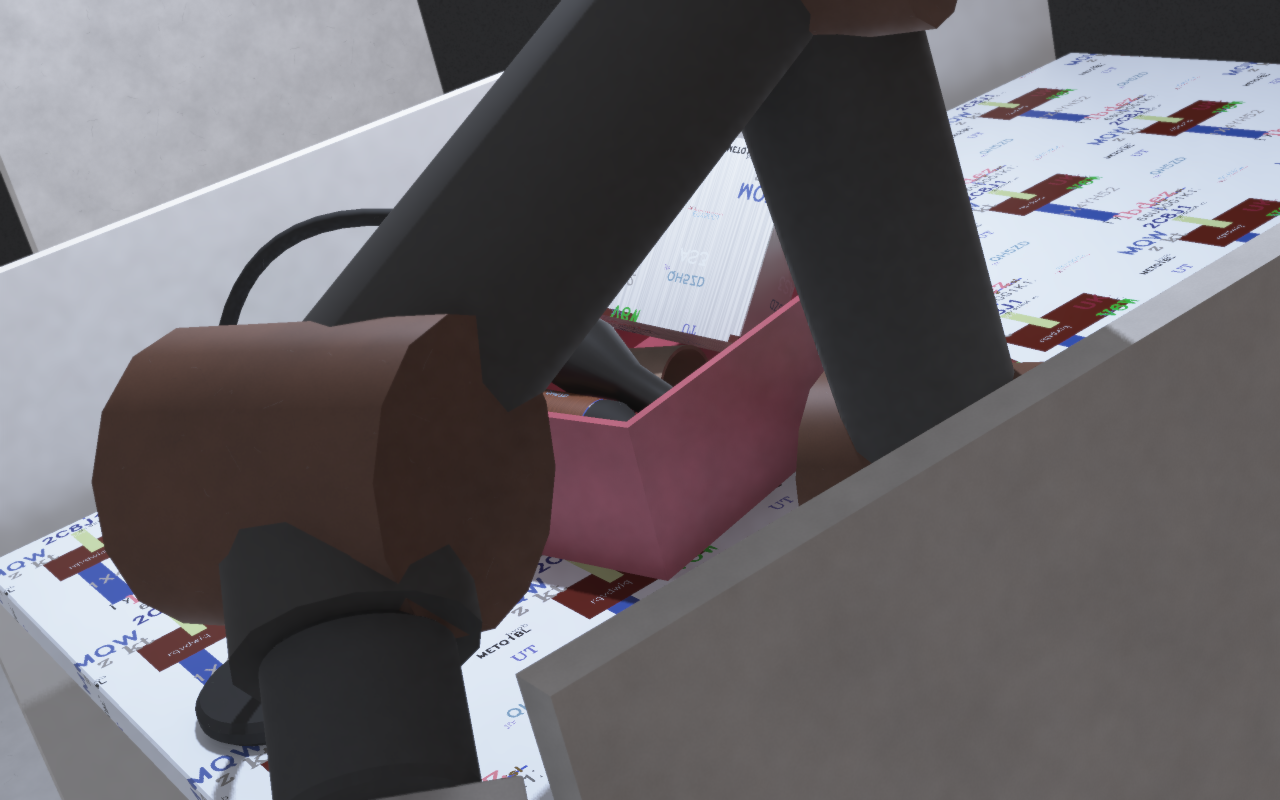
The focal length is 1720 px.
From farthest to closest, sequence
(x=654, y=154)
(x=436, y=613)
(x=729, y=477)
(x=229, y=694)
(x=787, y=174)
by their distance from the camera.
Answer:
(x=729, y=477) → (x=229, y=694) → (x=787, y=174) → (x=654, y=154) → (x=436, y=613)

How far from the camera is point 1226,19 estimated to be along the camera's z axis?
342.6 centimetres

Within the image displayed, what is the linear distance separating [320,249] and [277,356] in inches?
43.98

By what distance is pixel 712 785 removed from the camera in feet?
1.812

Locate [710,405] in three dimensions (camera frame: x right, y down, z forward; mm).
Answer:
(50, 4, 1212)

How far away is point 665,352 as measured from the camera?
1.386 m

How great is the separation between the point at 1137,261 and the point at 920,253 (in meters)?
0.854

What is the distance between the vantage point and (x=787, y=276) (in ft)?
4.448

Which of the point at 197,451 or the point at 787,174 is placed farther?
the point at 787,174

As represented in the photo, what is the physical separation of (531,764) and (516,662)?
0.120 m

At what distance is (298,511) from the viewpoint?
1.781 feet

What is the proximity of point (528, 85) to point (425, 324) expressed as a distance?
101mm

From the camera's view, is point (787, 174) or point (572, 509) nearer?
point (787, 174)

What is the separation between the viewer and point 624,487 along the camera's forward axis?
1177mm

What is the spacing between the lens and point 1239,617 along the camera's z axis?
706mm

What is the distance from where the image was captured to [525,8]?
12.433ft

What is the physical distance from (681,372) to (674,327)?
0.093 m

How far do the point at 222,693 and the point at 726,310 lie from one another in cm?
46.9

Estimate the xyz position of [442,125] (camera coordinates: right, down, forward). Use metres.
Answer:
(-0.196, -0.272, 1.710)

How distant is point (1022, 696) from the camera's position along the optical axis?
0.634m

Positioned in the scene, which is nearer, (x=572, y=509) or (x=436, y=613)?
(x=436, y=613)

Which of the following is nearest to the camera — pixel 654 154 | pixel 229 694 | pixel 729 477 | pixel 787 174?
pixel 654 154

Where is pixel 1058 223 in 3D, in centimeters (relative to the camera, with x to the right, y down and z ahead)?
(39.7, -16.8, 163.6)
